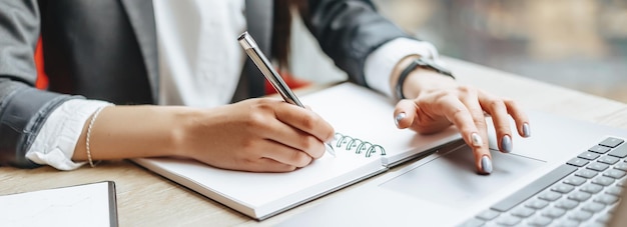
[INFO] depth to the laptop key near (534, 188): 75.8 centimeters.
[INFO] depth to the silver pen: 80.7 centimeters.
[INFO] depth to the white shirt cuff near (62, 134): 86.0 centimeters.
